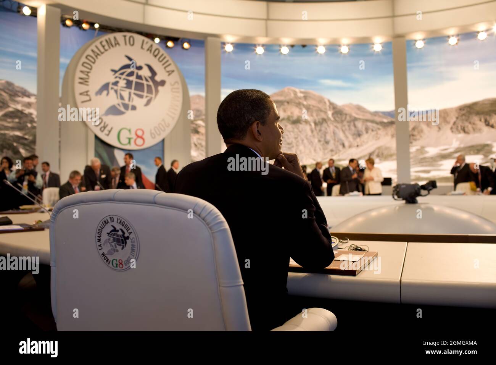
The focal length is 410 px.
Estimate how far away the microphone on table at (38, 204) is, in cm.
233.2
